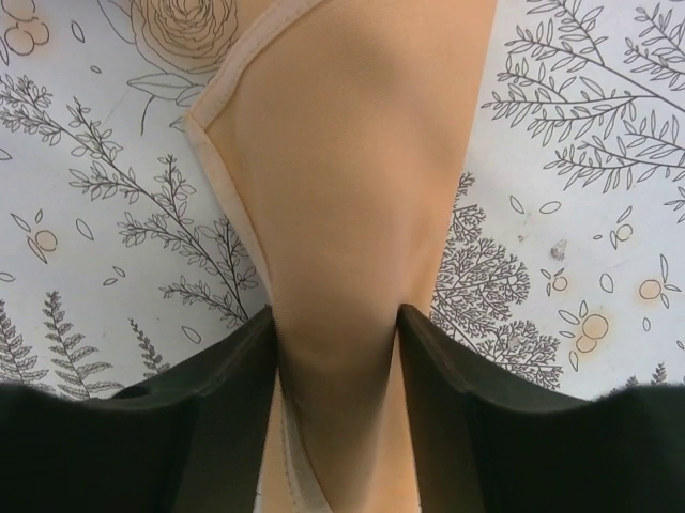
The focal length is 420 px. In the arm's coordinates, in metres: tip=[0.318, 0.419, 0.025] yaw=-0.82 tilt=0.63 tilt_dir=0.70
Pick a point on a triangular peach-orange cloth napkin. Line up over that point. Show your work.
Triangular peach-orange cloth napkin: at (329, 127)
Going straight down, the gripper lands at: (339, 315)
Error right in the image ≈ -0.004 m
Error up in the image ≈ 0.062 m
Image right, in the arm's axes = (cos(yaw), sin(yaw)) = (cos(-0.82), sin(-0.82)) = (0.682, -0.731)
Image up, in the arm's axes = (-sin(yaw), cos(yaw)) = (0.731, 0.682)
Move = error right · image right + error up · image up = -0.004 · (0.682, -0.731) + 0.062 · (0.731, 0.682) = (0.043, 0.045) m
Goal = tip + move = (0.318, 0.419) + (0.043, 0.045) = (0.361, 0.464) m
Distance to move = √(0.043² + 0.045²) = 0.062 m
Lined up before moving (within 0.02 m)? 0.062 ≥ 0.02, so no
